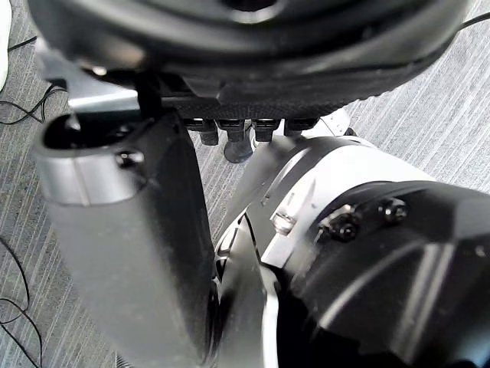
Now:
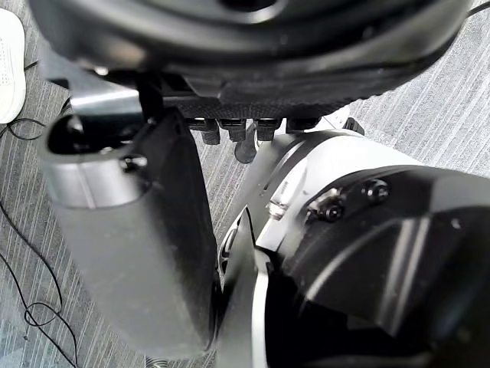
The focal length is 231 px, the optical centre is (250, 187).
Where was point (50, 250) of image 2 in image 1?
[20, 243]
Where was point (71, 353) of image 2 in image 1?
[36, 354]
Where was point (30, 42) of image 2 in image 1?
[16, 23]
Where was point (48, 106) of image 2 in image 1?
[30, 90]
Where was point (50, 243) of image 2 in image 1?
[21, 235]
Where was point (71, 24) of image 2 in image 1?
on the gripper
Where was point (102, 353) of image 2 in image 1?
[69, 355]
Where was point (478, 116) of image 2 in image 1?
[459, 134]
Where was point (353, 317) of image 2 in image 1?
moved
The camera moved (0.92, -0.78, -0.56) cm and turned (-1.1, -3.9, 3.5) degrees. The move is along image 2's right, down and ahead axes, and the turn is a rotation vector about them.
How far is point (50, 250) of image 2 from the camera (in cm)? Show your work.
In image 1: (20, 243)
Lens distortion: small
Corrected for the turn = (20, 243) rotated by (1.1, 3.9, -3.5) degrees = (54, 248)
Parallax in x = 54 - 50 = 4 px, too small to triangulate
Depth by eye ~ 72.2 cm
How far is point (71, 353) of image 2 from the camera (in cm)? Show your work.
In image 1: (36, 354)
Lens distortion: too large to triangulate
Depth by eye ~ 80.3 cm
